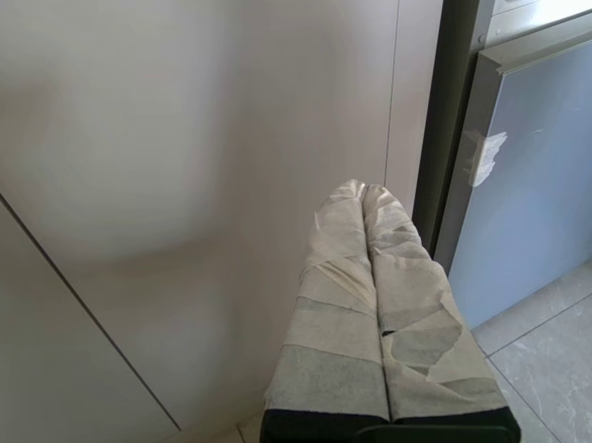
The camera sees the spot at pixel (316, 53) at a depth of 52 centimetres.
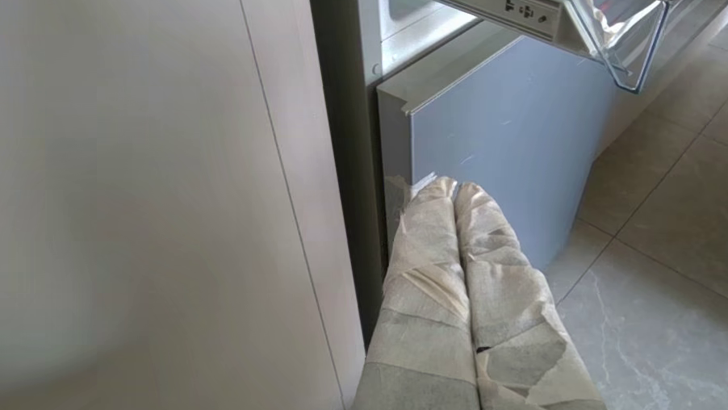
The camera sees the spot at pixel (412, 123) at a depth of 53 centimetres.
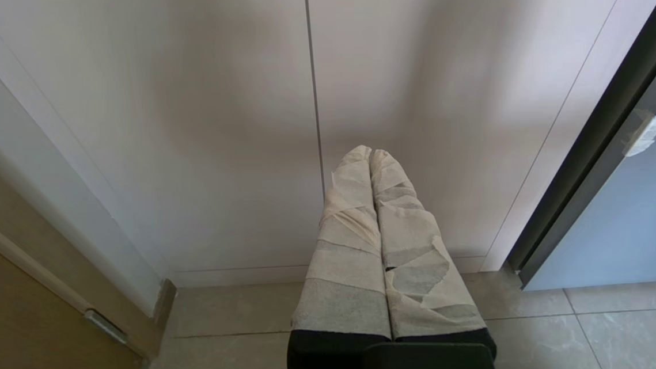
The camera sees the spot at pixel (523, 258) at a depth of 108 centimetres.
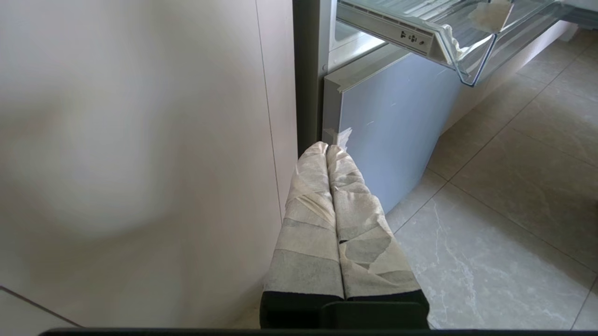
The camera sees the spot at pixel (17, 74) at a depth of 29 centimetres.
